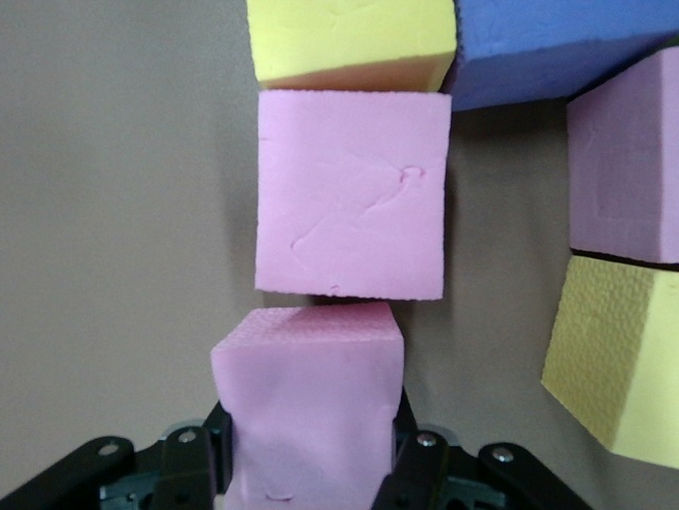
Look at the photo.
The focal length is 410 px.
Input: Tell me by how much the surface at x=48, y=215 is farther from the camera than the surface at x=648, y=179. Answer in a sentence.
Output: The additional distance from the camera to the surface at x=48, y=215, beyond the surface at x=648, y=179, is 74 millimeters.
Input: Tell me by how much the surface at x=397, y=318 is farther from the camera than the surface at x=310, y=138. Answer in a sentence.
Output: The additional distance from the camera to the surface at x=397, y=318, beyond the surface at x=310, y=138, is 64 millimeters.
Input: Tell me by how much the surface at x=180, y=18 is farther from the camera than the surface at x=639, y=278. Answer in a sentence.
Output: The additional distance from the camera to the surface at x=180, y=18, beyond the surface at x=639, y=278, is 55 millimeters.
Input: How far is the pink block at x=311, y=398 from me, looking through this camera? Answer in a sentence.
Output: The pink block at x=311, y=398 has a depth from the camera of 125 millimeters.
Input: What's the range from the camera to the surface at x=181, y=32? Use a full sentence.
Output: The camera's distance to the surface at x=181, y=32 comes out to 185 millimeters.
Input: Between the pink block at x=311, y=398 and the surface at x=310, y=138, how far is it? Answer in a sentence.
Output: The pink block at x=311, y=398 lies at a distance from the surface at x=310, y=138 of about 79 millimeters.
